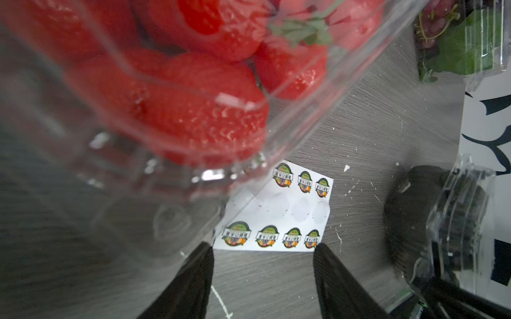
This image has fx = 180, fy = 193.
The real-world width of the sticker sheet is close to 7 cm.
